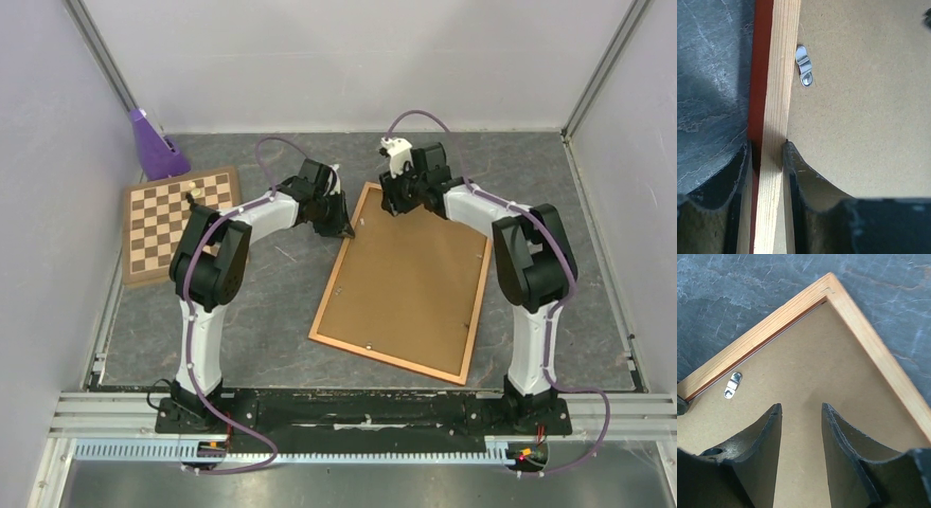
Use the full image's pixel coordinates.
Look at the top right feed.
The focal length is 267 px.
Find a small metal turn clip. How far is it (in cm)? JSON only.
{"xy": [803, 74], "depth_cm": 14.6}
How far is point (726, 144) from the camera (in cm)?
14.7
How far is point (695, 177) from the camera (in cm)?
14.5
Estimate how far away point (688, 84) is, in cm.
12.6
